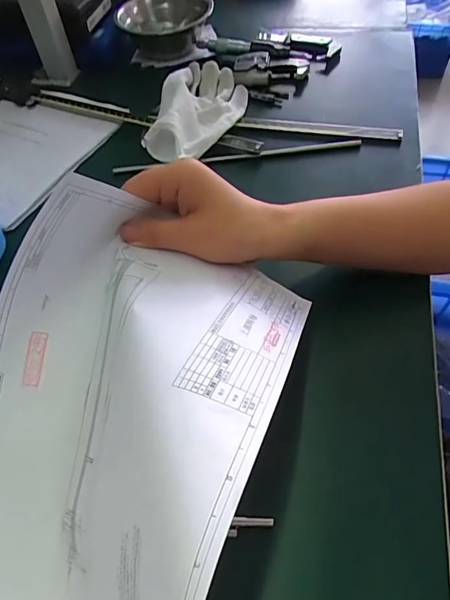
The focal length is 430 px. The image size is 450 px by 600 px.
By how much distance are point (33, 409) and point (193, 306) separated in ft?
0.40

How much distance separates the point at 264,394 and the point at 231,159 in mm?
308

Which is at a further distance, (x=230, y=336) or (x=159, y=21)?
(x=159, y=21)

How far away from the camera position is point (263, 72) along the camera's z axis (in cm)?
50.1

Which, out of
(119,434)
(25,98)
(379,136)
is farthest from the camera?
(25,98)

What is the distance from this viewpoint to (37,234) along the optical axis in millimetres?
257

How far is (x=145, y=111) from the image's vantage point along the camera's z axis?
0.60m

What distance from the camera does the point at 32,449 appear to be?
26.1cm

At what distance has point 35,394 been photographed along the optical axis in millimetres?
273

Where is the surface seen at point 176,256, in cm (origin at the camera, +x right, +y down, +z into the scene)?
(-3.2, -2.8, 28.7)

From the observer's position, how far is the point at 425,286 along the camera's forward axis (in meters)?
0.35

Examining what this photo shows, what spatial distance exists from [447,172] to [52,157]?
2.132 ft

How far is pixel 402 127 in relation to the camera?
0.45 m

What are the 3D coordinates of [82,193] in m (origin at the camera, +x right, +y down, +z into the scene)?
(-0.083, -0.062, 0.252)

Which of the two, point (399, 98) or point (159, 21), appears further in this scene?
point (159, 21)

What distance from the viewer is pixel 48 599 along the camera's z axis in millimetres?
234

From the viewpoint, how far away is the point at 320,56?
0.52m

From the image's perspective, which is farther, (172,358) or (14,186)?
(14,186)

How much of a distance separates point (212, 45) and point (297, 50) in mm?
109

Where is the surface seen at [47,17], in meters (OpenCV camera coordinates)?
(-0.197, -0.314, 0.484)

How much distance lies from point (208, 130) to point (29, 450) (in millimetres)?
343

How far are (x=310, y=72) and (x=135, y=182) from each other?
0.36 meters

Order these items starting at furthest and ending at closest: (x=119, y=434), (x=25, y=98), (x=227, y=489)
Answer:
(x=25, y=98)
(x=119, y=434)
(x=227, y=489)
